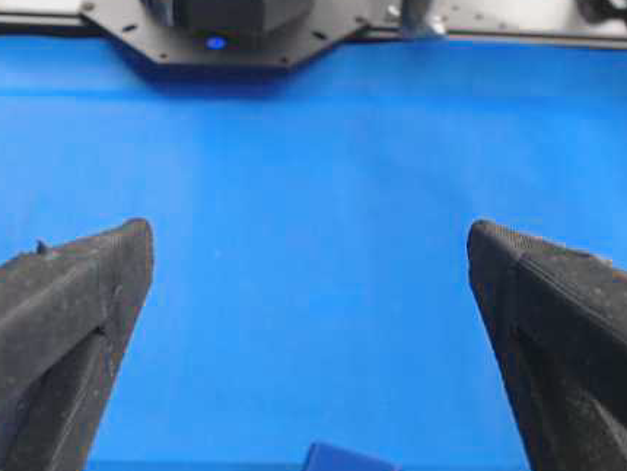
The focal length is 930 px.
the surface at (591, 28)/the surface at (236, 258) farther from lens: The surface at (591, 28).
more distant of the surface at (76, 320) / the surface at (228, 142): The surface at (228, 142).
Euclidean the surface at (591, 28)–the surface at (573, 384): 0.610 m.
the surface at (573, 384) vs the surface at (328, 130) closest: The surface at (573, 384).
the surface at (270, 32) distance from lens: 0.611 m.
